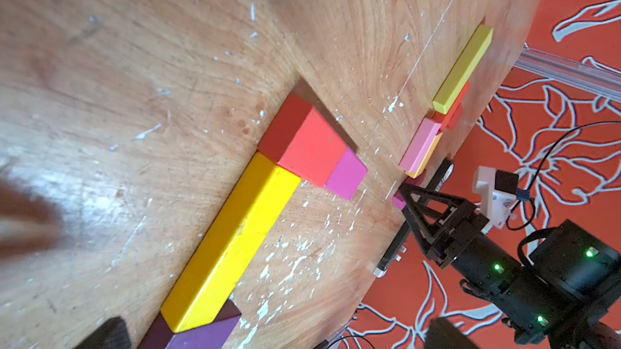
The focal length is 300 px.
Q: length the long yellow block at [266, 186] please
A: ~89 millimetres
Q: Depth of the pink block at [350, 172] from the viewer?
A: ~210 millimetres
